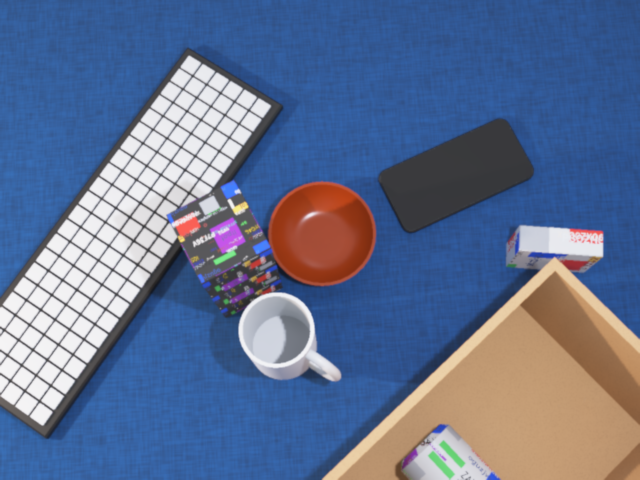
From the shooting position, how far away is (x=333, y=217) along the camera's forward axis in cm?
100.2

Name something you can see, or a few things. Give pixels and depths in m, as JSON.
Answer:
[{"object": "box", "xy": [226, 248], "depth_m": 0.812}]

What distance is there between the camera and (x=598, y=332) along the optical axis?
2.755ft

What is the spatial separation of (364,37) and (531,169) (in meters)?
0.243

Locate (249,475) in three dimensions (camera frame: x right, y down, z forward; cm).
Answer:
(-7.2, 24.0, 94.0)

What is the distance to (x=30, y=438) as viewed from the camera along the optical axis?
95.3 cm

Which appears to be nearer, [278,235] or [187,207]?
[187,207]

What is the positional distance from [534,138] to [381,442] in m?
0.373

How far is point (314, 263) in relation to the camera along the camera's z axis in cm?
98.9

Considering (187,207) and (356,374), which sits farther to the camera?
(356,374)

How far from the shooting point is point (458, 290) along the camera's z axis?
0.983m

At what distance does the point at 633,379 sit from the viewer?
2.808 ft

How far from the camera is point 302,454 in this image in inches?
37.18

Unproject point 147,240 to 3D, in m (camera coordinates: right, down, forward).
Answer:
(-0.184, 0.001, 0.986)

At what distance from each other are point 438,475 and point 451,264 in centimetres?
23.1

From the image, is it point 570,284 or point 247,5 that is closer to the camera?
point 570,284

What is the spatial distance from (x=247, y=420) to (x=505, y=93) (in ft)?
1.507

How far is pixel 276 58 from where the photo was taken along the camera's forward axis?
105.3 cm
